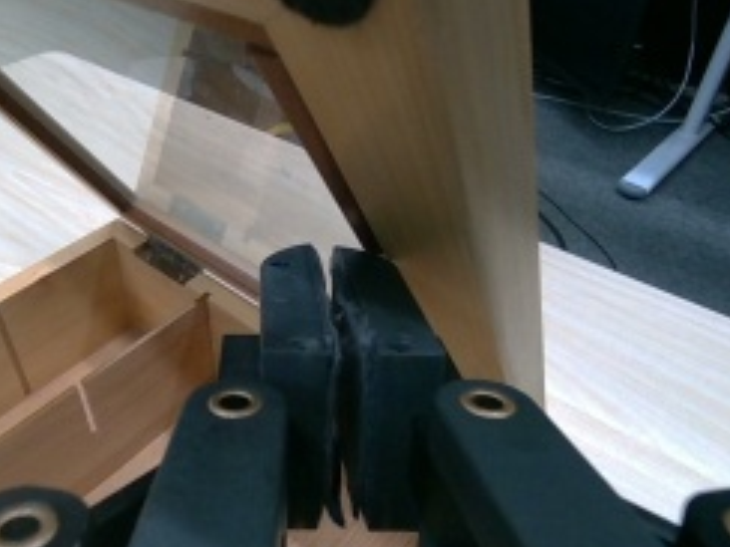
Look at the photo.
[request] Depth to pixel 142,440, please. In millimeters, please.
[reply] 296 millimeters
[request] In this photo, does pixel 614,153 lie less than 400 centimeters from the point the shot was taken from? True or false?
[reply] true
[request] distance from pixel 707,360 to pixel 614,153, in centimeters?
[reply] 170.5 centimeters
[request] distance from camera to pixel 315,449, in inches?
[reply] 3.2 inches
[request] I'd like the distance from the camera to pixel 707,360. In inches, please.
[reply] 15.7 inches
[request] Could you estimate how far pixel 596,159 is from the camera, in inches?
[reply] 76.4 inches
